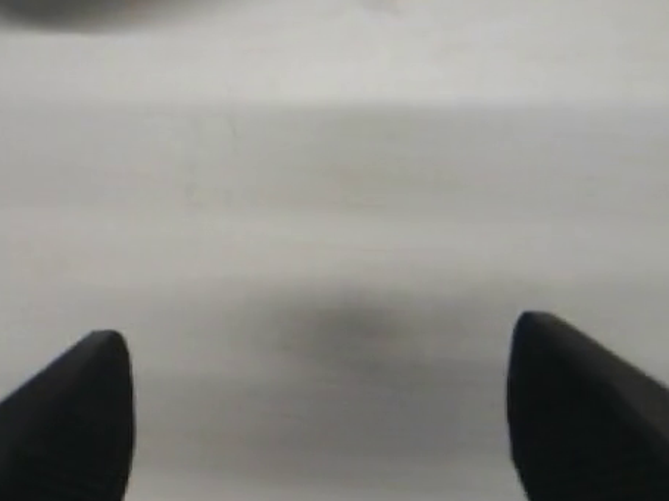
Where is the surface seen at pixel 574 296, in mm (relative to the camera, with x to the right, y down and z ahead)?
(58, 11, 181)

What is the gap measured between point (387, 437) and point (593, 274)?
0.065 m

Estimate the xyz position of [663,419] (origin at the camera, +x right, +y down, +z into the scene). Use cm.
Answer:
(3.7, 1.9, 8.5)

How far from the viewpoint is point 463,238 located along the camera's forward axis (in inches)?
7.09

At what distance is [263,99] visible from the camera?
0.177 meters

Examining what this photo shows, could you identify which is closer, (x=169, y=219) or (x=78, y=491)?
(x=78, y=491)

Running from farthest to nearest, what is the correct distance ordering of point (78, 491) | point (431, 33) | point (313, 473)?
point (313, 473) > point (431, 33) > point (78, 491)

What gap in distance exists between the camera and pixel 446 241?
181 millimetres

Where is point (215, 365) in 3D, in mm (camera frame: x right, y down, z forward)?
(-31, 30, 190)

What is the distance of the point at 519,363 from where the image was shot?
11.8 cm

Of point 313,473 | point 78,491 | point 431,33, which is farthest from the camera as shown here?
point 313,473

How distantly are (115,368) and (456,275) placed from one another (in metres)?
0.096

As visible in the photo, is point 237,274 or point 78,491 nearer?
point 78,491

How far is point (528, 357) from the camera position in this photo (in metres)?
0.113

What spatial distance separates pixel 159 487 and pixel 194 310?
0.049 meters

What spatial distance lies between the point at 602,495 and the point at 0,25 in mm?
168

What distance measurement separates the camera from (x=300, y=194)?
181 mm

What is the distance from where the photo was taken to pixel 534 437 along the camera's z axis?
113 millimetres

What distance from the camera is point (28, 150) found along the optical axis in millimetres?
183

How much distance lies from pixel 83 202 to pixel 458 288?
0.098 meters

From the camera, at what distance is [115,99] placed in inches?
7.05

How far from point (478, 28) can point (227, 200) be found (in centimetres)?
7.4
